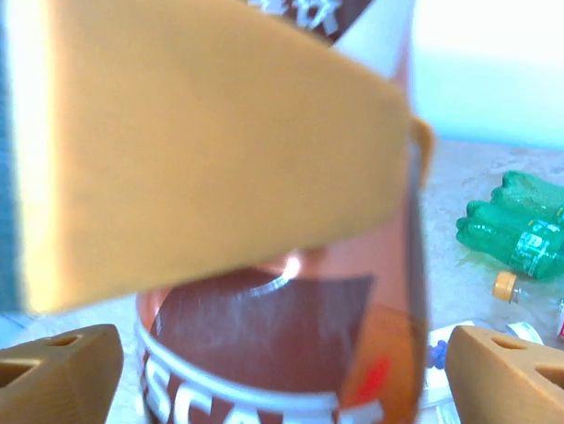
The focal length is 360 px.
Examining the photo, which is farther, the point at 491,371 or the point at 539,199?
the point at 539,199

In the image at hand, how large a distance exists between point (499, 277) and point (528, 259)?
1.53 inches

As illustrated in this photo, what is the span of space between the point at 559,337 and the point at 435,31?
1.428 feet

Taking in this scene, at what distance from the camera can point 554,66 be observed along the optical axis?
0.48 meters

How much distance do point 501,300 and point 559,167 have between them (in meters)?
0.24

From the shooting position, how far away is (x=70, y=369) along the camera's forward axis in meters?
0.07

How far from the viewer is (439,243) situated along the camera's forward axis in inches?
19.02

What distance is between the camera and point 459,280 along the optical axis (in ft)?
1.44

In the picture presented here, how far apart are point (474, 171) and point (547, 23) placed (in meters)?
0.21

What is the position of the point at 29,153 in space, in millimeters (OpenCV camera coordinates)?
(-25, -6, 35)

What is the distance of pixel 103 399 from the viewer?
0.09 m

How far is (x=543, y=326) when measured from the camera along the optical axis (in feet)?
1.15

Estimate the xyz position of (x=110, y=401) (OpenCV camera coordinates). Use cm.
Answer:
(-4.3, 4.8, 9.1)

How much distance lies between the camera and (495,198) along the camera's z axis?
0.45 m

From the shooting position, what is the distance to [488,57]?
20.40 inches

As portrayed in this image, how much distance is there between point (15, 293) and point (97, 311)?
629 mm

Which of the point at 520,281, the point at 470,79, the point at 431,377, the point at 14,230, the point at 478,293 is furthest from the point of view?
the point at 470,79

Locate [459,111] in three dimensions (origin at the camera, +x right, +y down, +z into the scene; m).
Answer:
(0.295, -0.166, 0.599)

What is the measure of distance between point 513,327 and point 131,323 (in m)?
0.49

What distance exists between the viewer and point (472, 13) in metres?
0.49

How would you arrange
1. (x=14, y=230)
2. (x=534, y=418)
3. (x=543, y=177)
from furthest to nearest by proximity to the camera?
1. (x=543, y=177)
2. (x=534, y=418)
3. (x=14, y=230)

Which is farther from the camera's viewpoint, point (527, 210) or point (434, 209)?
point (434, 209)

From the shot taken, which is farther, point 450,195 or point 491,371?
point 450,195
